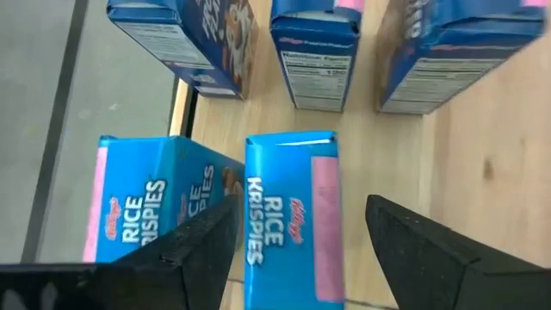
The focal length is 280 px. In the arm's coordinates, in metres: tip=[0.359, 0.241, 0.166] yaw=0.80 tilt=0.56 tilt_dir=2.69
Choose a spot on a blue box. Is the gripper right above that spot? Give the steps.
Blue box: at (288, 214)
Where the gripper would land: (303, 206)
Gap right in the picture ~ -0.006 m
Gap up in the picture ~ -0.003 m
Picture right, in the arm's axes = (cos(yaw), sin(yaw)) = (cos(0.80), sin(0.80)) = (0.697, 0.717)
Picture up, in the arm's axes = (-sin(yaw), cos(yaw)) = (-0.717, 0.697)
Move = gap right * picture right + gap up * picture up = -0.006 * (0.697, 0.717) + (-0.003) * (-0.717, 0.697) = (-0.002, -0.006) m
Target = tip + move = (0.359, 0.241) + (-0.002, -0.006) = (0.357, 0.235) m
Length of the move = sqrt((-0.002)**2 + (-0.006)**2) = 0.006 m
Lined up (within 0.02 m)? 0.006 < 0.02, so yes
